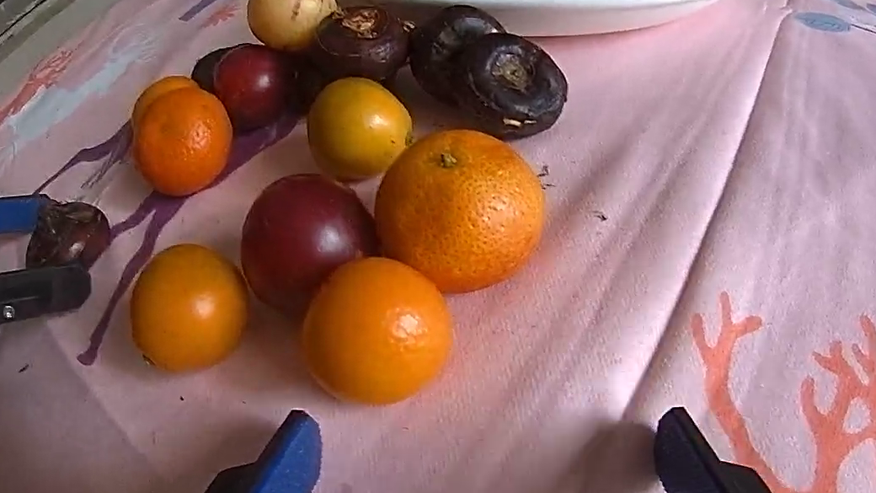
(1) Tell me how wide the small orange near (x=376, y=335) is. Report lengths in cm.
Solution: 3.4 centimetres
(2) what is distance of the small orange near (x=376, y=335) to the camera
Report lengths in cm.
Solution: 11.3 centimetres
